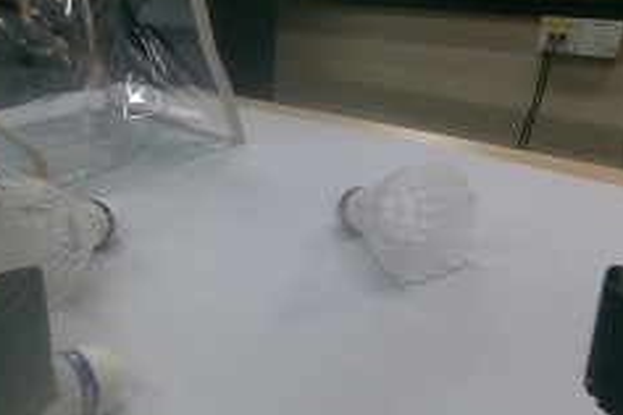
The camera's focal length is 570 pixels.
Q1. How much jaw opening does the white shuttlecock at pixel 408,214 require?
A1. 6.1 centimeters.

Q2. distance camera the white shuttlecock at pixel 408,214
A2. 30.4 centimeters.

